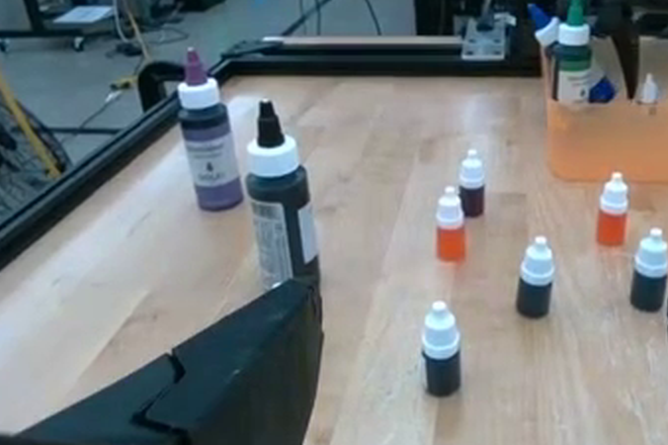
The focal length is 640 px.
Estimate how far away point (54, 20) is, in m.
3.69
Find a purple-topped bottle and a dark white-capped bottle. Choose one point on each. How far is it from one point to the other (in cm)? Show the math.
Purple-topped bottle: at (206, 139), depth ≈ 46.2 cm
Dark white-capped bottle: at (279, 206), depth ≈ 35.9 cm
Difference across the image ≈ 8.9 cm
Depth difference = 46.2 - 35.9 = 10.3 cm
Straight-line distance = sqrt(difference across the image^2 + depth difference^2) = sqrt(8.9^2 + 10.3^2) = 13.6 cm
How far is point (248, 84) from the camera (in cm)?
74.3
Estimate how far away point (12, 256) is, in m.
0.44
